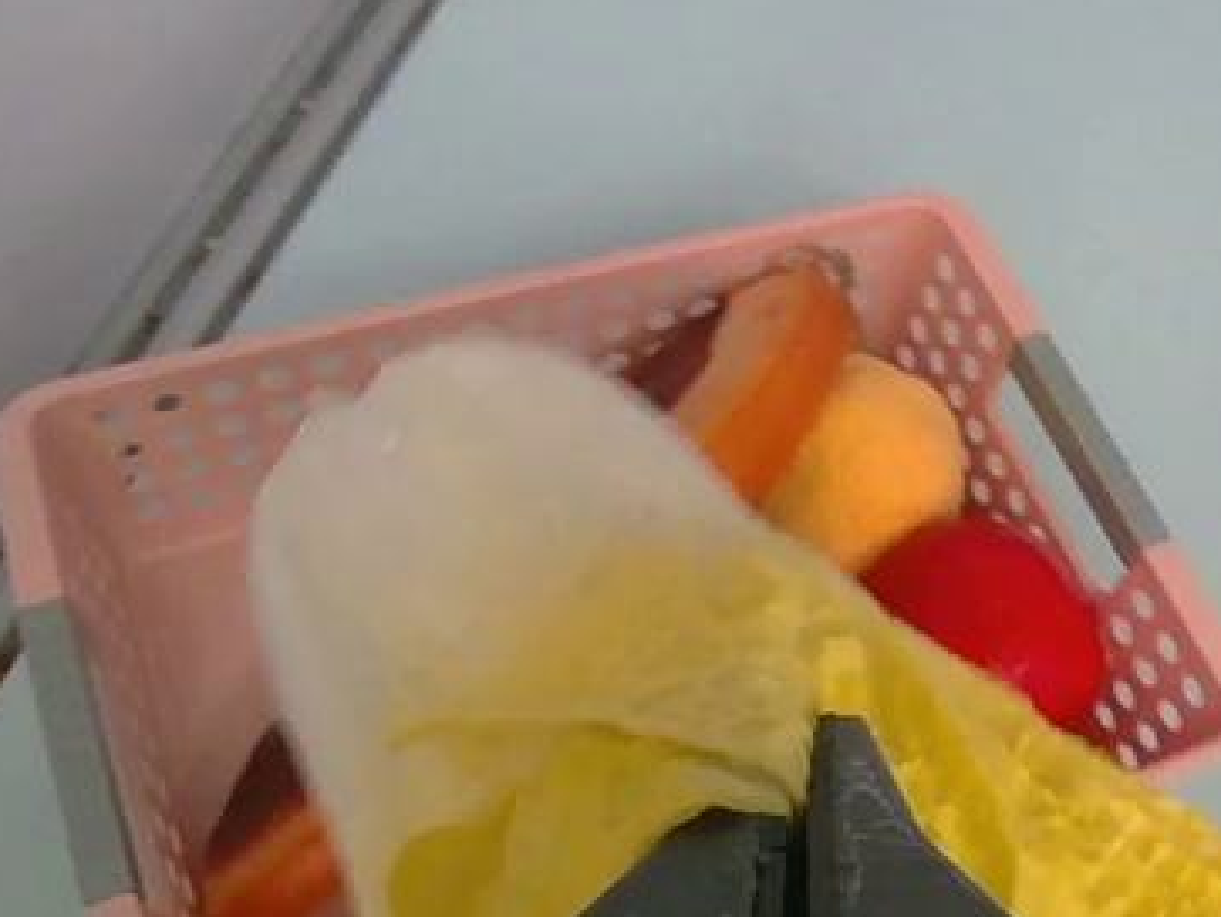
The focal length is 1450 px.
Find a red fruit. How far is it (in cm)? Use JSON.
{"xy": [966, 581], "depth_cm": 41.6}
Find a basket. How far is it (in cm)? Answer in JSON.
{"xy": [133, 453], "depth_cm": 41.0}
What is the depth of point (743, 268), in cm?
45.7
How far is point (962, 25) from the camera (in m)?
0.64
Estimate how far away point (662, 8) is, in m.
0.61
